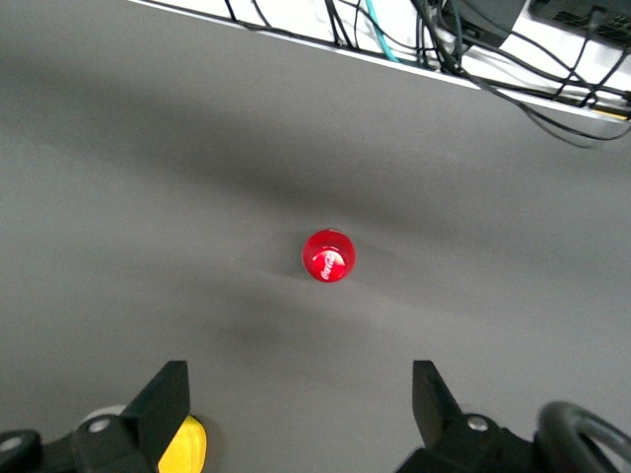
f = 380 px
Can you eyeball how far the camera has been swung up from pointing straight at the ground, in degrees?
About 2 deg
